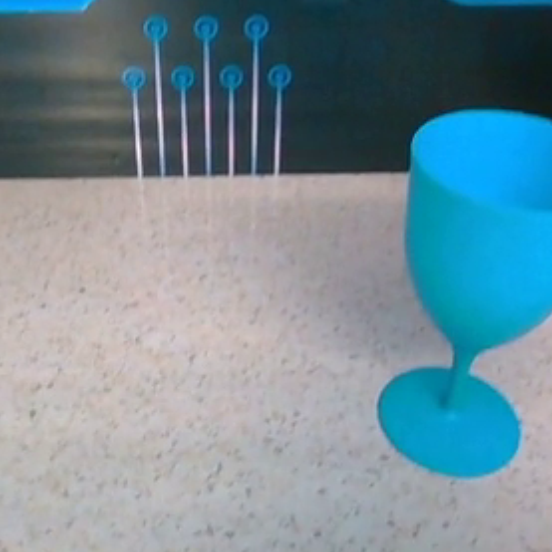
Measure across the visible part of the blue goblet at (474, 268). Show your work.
Physical span ≈ 18.3 cm
Opposite edges: (404, 454), (532, 117)
Span in pixels = √((532 - 404)² + (454 - 117)²) = 360 px
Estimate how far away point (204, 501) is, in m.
0.38
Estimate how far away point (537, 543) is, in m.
0.36
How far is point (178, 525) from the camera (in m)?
0.37
